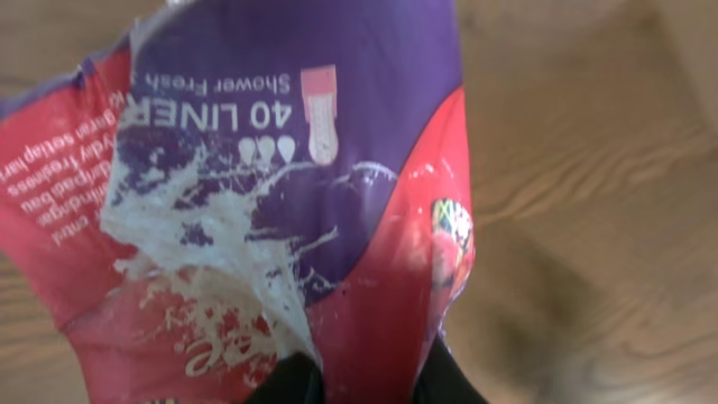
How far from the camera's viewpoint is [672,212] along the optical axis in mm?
563

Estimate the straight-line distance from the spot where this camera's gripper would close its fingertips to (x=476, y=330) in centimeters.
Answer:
34.1

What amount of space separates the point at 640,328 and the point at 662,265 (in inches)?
4.39

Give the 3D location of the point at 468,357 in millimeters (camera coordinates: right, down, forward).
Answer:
(113, 164, 384)

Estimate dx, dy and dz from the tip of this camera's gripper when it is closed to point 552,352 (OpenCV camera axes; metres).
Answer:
(0.223, 0.141, 0.325)

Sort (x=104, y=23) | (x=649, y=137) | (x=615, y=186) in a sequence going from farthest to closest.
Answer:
(x=649, y=137), (x=615, y=186), (x=104, y=23)

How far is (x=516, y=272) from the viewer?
17.02 inches

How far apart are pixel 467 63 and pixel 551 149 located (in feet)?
0.550

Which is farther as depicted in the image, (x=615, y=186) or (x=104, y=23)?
(x=615, y=186)

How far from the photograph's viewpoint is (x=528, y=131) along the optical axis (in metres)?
0.498

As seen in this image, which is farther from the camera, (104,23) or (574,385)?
(574,385)

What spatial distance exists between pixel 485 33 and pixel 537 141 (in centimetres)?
17.4

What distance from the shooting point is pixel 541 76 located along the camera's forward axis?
53.7cm

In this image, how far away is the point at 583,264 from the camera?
0.472m

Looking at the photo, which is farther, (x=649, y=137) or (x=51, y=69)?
(x=649, y=137)

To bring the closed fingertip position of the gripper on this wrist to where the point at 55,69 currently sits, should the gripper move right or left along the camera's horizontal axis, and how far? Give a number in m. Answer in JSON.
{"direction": "left", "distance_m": 0.270}

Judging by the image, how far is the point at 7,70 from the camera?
1.004 feet

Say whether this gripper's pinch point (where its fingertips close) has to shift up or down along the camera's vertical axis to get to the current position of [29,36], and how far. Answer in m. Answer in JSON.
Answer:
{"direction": "up", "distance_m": 0.180}

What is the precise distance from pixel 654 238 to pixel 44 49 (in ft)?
2.523

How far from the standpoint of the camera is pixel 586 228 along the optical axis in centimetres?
49.0

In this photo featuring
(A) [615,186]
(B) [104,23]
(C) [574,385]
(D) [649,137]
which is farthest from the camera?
(D) [649,137]

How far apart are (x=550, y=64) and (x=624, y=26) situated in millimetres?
240

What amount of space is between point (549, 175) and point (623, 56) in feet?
1.071

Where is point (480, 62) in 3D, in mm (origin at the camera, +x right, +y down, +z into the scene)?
(164, -194, 501)

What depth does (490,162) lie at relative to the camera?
1.515 feet

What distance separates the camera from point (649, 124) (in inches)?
23.71

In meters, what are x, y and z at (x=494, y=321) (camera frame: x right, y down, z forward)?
(0.148, 0.133, 0.405)
